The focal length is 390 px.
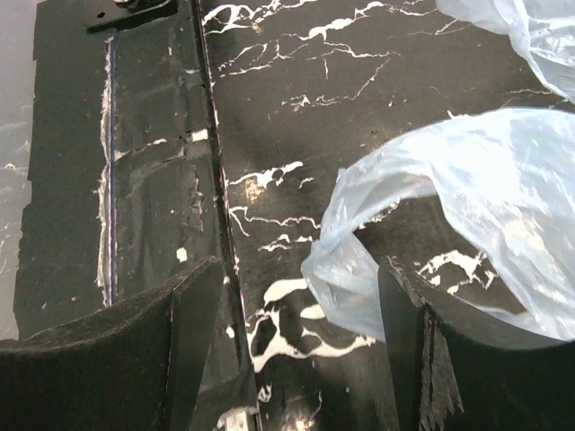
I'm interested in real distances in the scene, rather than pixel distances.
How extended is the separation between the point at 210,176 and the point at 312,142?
61 mm

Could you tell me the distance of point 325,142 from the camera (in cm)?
21.8

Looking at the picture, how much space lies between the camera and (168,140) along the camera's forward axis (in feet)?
0.80

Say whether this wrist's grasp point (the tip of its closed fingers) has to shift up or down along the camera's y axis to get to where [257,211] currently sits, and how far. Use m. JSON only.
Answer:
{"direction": "up", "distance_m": 0.021}

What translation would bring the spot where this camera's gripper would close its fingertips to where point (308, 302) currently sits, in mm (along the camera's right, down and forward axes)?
(6, 22, 36)

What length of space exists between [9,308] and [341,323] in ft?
0.59

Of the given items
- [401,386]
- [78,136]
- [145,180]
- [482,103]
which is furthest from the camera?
[78,136]

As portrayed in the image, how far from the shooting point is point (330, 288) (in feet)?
0.59

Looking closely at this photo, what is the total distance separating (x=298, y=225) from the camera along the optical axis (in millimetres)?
201

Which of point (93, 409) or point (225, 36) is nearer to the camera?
point (93, 409)

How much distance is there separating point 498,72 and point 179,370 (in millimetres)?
219

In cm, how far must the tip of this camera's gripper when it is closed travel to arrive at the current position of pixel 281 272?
4.6

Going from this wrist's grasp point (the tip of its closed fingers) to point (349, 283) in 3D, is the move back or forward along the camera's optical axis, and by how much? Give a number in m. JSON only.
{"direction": "forward", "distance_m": 0.028}

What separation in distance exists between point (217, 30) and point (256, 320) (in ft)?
0.65

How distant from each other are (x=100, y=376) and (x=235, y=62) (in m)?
0.23

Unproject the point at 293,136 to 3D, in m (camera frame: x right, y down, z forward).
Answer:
(0.004, -0.045, 0.224)

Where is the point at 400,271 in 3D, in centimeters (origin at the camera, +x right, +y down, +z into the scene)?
(3.6, 1.8, 12.2)

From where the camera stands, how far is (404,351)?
0.347 ft

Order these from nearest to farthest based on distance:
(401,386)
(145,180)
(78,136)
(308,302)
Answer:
(401,386), (308,302), (145,180), (78,136)

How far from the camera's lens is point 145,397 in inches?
3.40

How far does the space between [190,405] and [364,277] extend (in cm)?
9.2

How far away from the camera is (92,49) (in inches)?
11.45

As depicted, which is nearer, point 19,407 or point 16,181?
point 19,407

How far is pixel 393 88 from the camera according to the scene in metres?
0.22

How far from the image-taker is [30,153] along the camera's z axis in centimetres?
26.3

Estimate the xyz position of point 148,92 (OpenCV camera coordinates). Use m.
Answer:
(-0.091, -0.081, 0.264)

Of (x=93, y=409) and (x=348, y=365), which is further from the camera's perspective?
(x=348, y=365)
